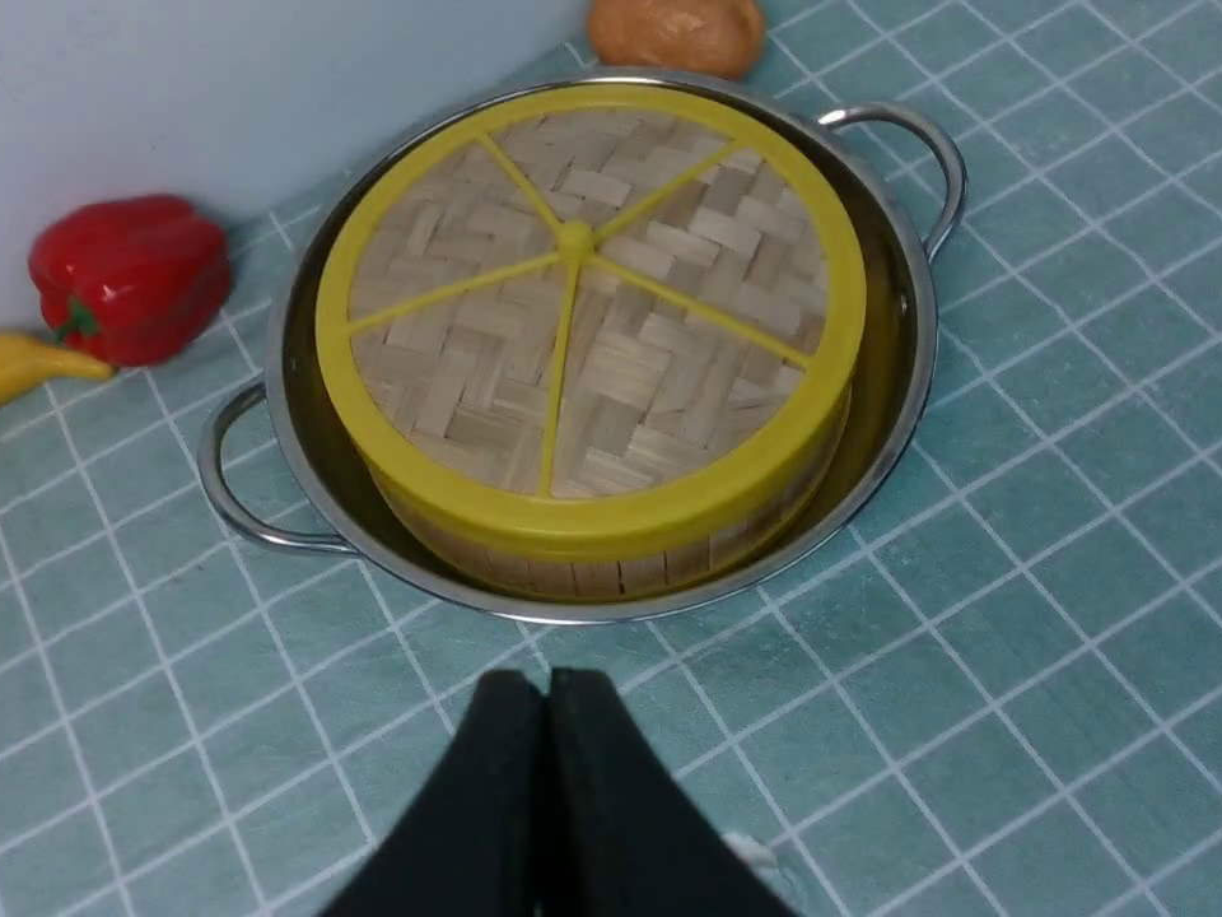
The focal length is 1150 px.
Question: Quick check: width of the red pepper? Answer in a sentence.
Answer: The red pepper is roughly 8.8 cm across.

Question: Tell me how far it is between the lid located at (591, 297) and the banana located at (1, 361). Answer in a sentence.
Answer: Going straight from the lid located at (591, 297) to the banana located at (1, 361) covers 30.9 cm.

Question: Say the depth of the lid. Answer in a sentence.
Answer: The lid has a depth from the camera of 43.2 cm.

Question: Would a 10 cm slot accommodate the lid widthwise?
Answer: No.

